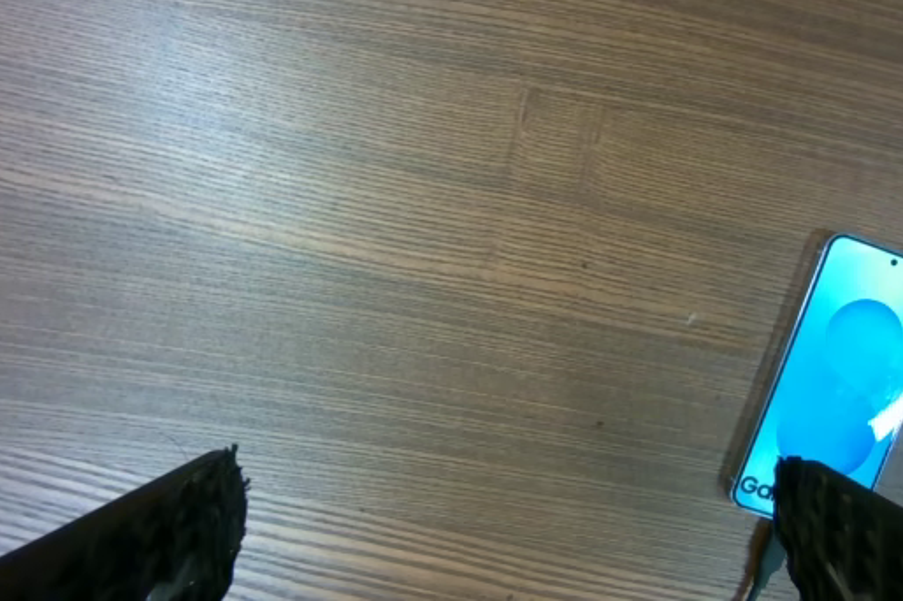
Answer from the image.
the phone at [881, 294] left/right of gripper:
right
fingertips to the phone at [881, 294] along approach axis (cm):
17.8
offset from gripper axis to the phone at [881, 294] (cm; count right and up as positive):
(17.8, -5.4)
